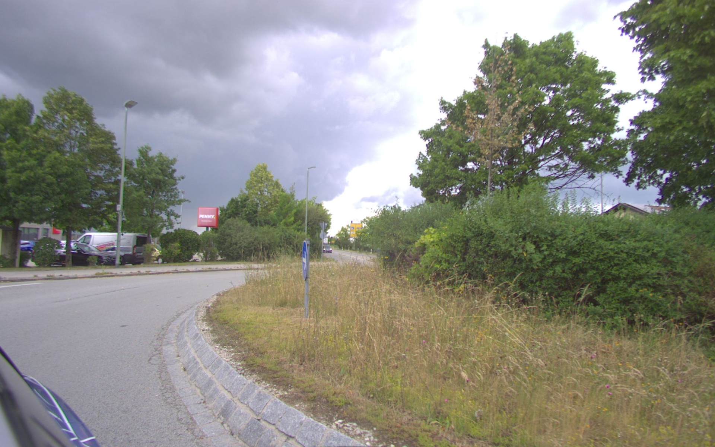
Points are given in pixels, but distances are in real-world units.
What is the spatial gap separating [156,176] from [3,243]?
7.71 m

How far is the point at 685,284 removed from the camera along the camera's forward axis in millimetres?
4208

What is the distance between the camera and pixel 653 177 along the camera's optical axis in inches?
550

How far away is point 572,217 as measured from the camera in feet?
16.1

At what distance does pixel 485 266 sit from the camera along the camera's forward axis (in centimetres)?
563

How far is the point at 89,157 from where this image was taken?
20.6 metres

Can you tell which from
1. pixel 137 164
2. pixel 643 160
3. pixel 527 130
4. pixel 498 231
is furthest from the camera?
pixel 137 164

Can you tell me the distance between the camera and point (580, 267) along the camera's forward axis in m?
4.77

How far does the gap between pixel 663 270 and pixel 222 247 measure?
25219 mm

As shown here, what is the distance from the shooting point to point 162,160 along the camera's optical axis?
23152 millimetres

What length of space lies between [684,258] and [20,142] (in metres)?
23.6

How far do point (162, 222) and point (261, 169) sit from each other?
1534cm

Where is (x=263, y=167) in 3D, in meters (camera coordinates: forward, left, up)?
(36.93, 8.75, 5.29)

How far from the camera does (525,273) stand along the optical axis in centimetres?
511

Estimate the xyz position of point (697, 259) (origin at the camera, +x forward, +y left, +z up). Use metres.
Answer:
(4.24, -3.95, -0.41)

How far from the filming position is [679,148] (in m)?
12.0

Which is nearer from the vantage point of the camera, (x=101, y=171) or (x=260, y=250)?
(x=101, y=171)

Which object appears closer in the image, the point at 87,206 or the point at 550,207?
the point at 550,207

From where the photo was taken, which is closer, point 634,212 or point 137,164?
point 634,212

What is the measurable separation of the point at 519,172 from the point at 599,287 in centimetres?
754

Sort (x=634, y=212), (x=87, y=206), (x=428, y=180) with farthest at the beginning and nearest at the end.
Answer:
(x=87, y=206) → (x=428, y=180) → (x=634, y=212)

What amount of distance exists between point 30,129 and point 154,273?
28.5ft

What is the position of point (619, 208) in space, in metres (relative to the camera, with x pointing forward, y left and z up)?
(4.88, -3.51, 0.18)
